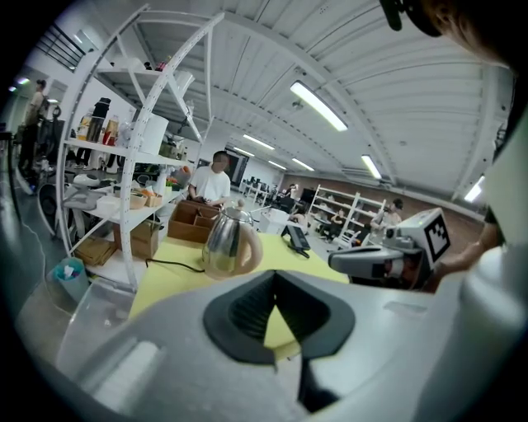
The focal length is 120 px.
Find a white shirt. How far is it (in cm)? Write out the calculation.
Position in the image: (211, 185)
Endpoints: (192, 175), (230, 192)
Span in pixels = sqrt((230 - 192)**2 + (192 - 175)**2) = 42 px
Real span ~ 58.2 cm
Distance = focal length * real span / span in pixels = 120 * 58.2 / 42 = 166.3 cm
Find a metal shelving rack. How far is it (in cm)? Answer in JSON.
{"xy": [356, 207], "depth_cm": 407.8}
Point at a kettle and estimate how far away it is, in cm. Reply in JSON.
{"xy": [233, 239], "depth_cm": 31.5}
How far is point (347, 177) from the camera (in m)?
4.337
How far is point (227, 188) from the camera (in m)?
1.740
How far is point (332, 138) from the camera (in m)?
2.888
